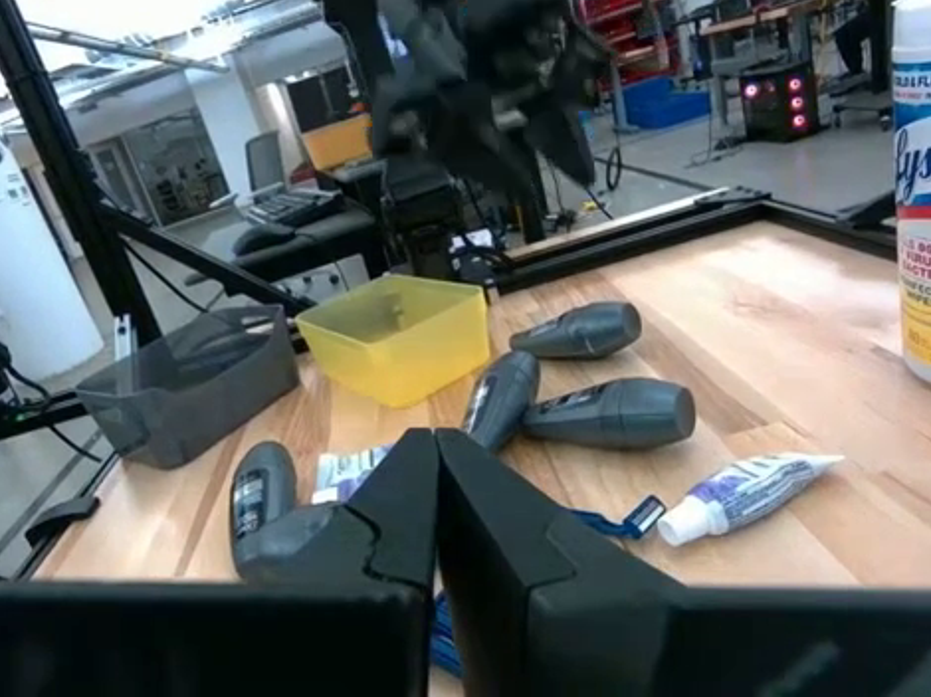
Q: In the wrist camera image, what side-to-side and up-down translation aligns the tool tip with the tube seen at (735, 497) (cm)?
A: Right by 16.9 centimetres, then down by 12.6 centimetres.
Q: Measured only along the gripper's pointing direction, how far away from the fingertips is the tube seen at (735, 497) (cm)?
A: 17.3 centimetres.
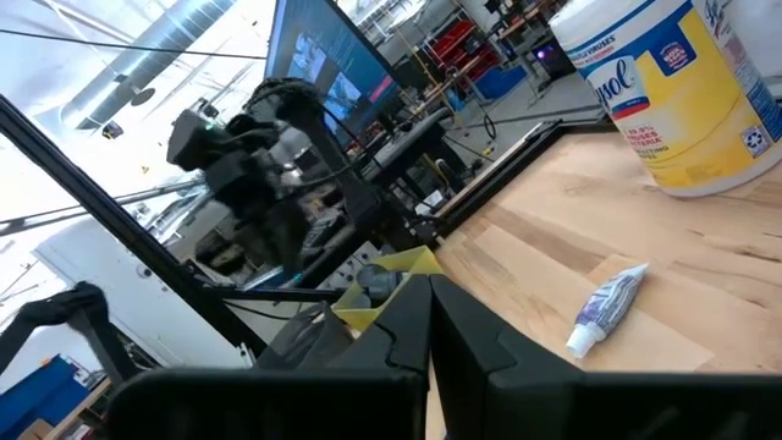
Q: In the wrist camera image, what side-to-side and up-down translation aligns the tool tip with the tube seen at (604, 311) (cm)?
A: Right by 16.3 centimetres, then down by 12.4 centimetres.
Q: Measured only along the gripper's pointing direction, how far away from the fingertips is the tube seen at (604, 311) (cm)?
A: 17.9 centimetres.
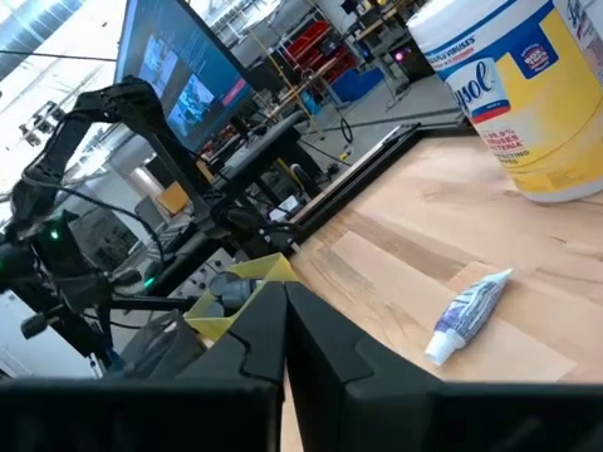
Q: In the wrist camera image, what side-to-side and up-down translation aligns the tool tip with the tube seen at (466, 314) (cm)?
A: Right by 16.5 centimetres, then down by 12.2 centimetres.
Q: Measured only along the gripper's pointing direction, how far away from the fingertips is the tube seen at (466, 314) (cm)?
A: 18.2 centimetres.
